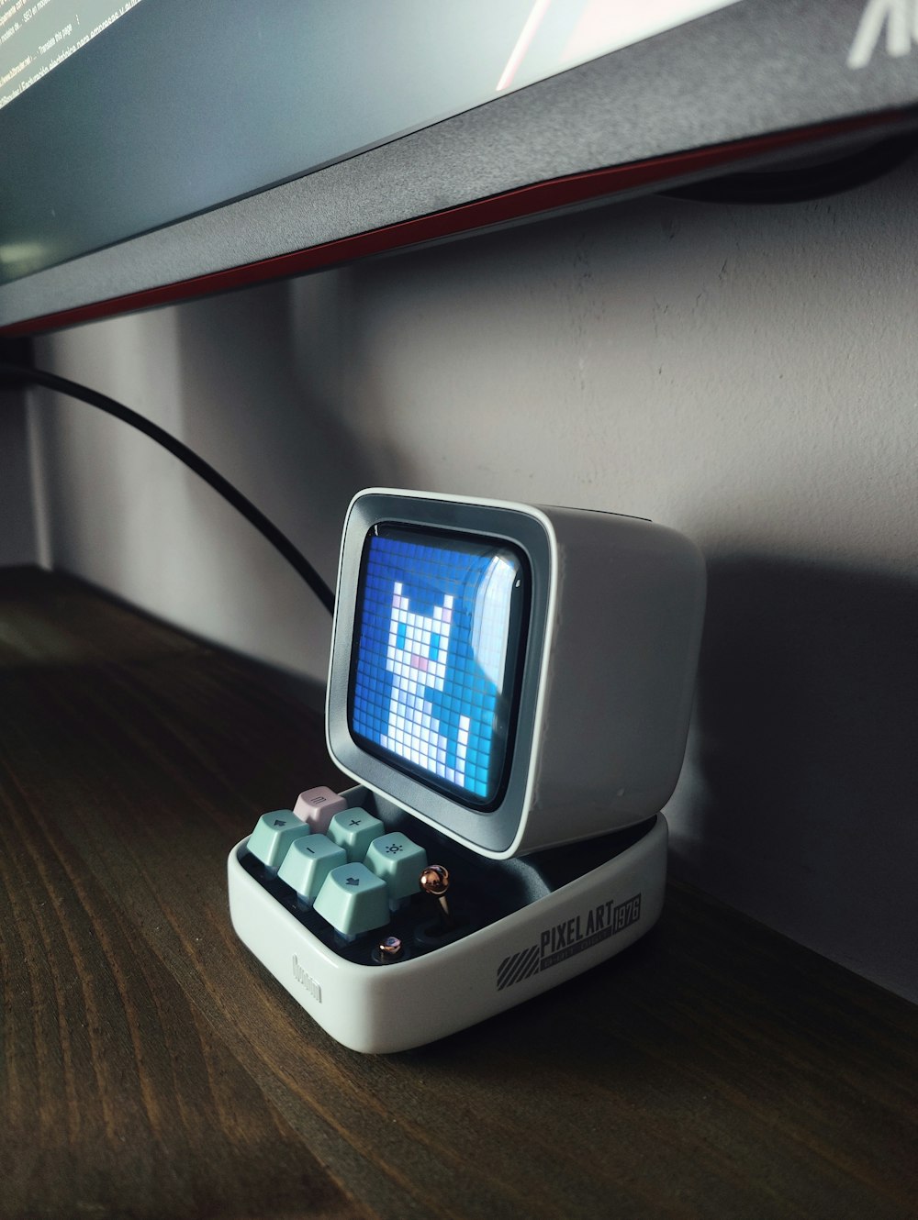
The real width of the arrow key keycap at (x=352, y=901) is roughly 0.014m.
The longest side of the retro pixel art speaker at (x=478, y=762) is approximately 0.131m.
To grasp the retro pixel art speaker at (x=478, y=762), the gripper must open about 0.083m.
The length of the screen bezel at (x=531, y=659) is about 0.079m.
The longest side of the pixel display screen at (x=439, y=658) is approximately 0.064m.
